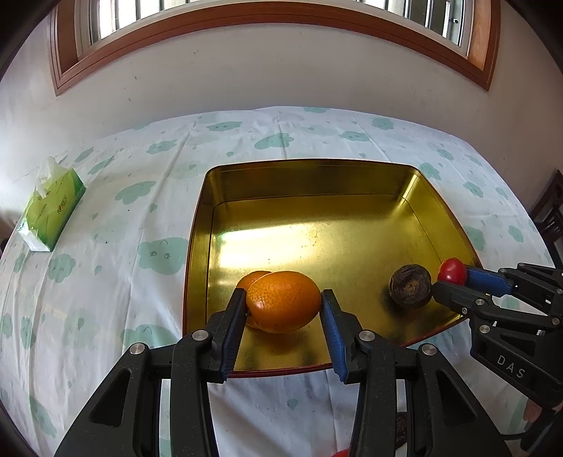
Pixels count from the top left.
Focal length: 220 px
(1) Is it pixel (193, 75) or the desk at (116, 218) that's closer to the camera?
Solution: In the comparison between pixel (193, 75) and the desk at (116, 218), the closer to the camera is the desk at (116, 218).
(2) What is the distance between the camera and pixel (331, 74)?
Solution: Looking through the camera, pixel (331, 74) is about 448mm away.
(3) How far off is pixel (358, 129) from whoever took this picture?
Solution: Pixel (358, 129) appears at a camera distance of 377mm.
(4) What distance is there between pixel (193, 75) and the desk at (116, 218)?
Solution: The straight-line distance between pixel (193, 75) and the desk at (116, 218) is 458mm.
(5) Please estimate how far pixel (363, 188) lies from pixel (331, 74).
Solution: The direct distance between pixel (363, 188) and pixel (331, 74) works out to 436mm.
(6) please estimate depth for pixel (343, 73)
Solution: Pixel (343, 73) is at a depth of 444mm.
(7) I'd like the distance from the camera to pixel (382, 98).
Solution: The depth of pixel (382, 98) is 493mm.
